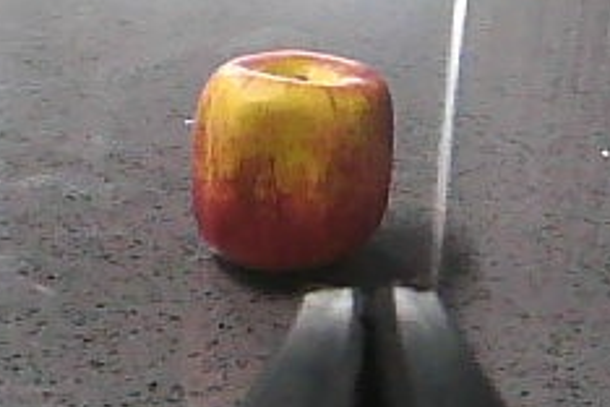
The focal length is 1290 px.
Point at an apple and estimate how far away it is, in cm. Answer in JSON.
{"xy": [290, 152], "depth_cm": 40.5}
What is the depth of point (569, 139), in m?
0.577
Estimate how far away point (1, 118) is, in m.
0.545
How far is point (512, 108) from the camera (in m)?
0.613
